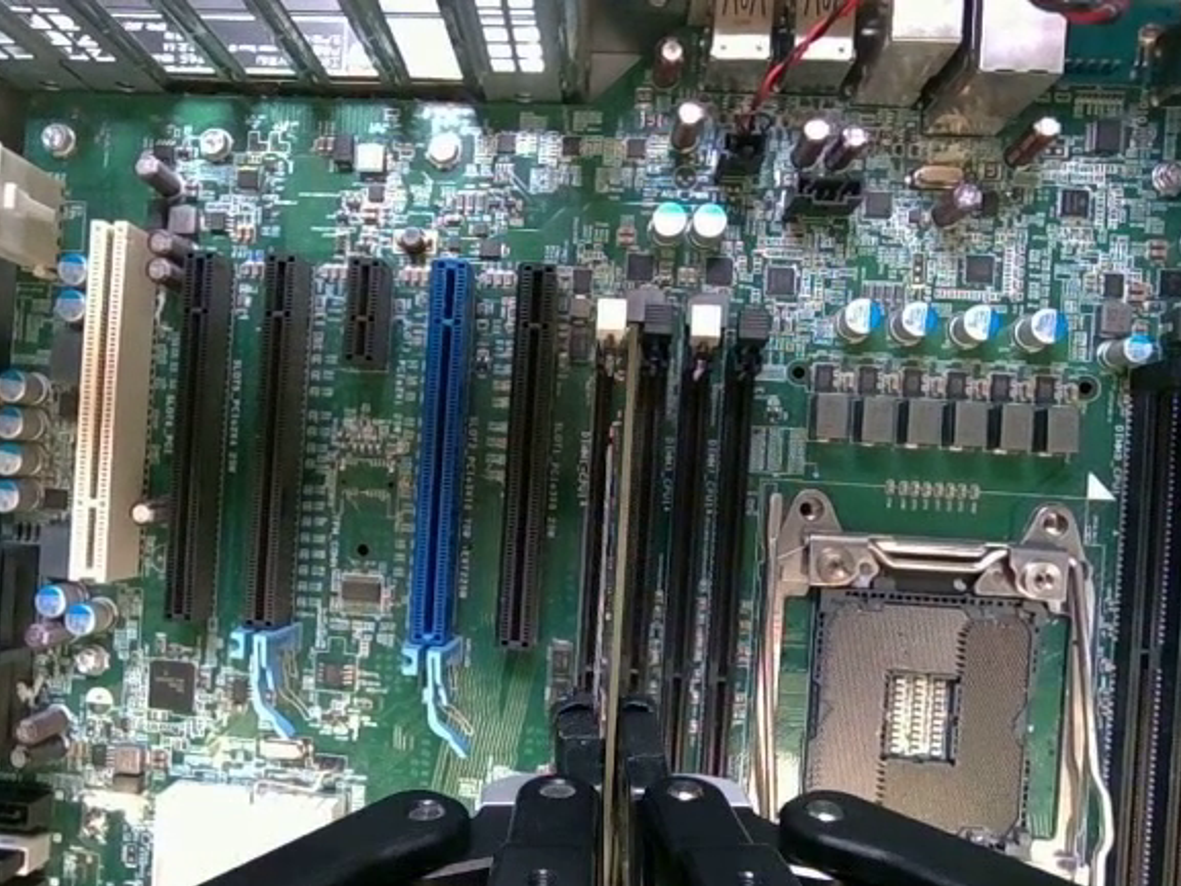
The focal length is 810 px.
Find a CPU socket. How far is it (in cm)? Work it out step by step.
Position in the image: (920, 694)
Edges: (759, 675), (1094, 695)
Size in the image = sqrt((1094 - 759)**2 + (695 - 675)**2) = 336 px
Real size ~ 7.5 cm
Depth = focal length * real size / size in the image = 810 * 7.5 / 336 = 18.1 cm
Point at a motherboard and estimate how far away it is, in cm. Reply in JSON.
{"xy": [355, 555], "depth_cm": 19.9}
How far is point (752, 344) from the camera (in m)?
0.176
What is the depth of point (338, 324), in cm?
19.9
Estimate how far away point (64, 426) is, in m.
0.203
